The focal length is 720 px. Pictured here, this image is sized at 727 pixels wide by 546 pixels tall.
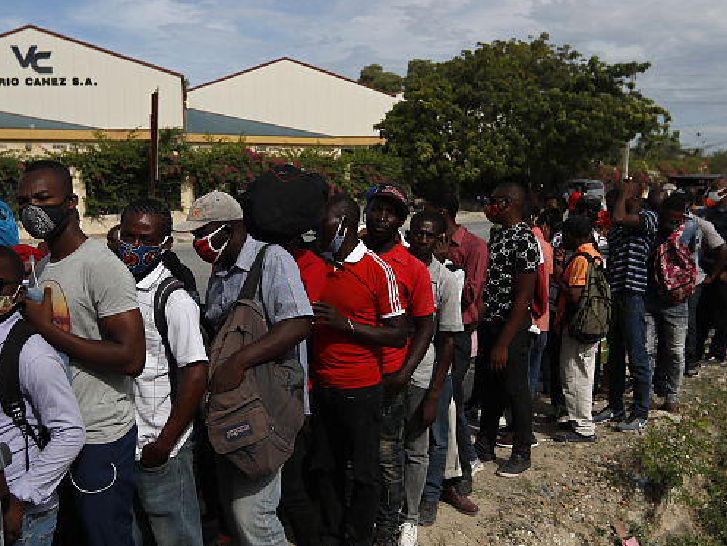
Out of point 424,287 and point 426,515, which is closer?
point 424,287

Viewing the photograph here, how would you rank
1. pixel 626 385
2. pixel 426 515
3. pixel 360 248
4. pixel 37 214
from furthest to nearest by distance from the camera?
pixel 626 385 > pixel 426 515 > pixel 360 248 > pixel 37 214

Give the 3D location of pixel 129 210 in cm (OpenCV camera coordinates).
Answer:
(-101, -27, 301)

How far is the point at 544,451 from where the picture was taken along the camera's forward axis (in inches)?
217

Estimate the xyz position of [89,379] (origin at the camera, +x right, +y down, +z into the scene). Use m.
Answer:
(-0.98, 0.38, 2.47)

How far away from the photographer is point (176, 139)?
22.8 metres

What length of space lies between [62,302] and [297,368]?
100cm

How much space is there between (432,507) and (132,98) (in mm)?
28633

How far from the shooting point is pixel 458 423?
446 cm

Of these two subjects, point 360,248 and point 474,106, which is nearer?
point 360,248

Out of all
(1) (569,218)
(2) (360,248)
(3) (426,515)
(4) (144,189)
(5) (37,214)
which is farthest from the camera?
(4) (144,189)

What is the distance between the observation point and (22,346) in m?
2.21

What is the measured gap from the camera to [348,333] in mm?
3294

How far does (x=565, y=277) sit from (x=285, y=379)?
3.08 m

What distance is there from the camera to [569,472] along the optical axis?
5.20m

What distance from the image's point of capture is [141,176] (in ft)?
71.4

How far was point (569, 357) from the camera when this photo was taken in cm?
558

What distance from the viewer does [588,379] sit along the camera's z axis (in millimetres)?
5625

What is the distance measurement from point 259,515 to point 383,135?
2790cm

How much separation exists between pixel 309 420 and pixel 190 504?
756 mm

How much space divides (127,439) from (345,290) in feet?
4.01

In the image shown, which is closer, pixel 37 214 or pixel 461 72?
pixel 37 214

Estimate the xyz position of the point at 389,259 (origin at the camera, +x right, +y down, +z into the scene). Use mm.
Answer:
(118, -63, 3518)
